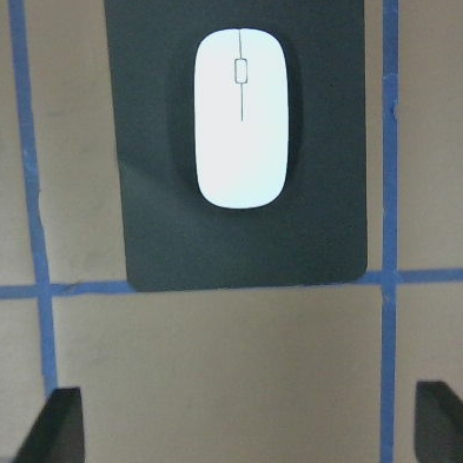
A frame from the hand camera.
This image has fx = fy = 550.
In the wrist camera frame, the gripper points at the mouse located at <240, 64> by going up.
The gripper's remaining advance to be level with the mouse located at <240, 64> is 18.8 centimetres.
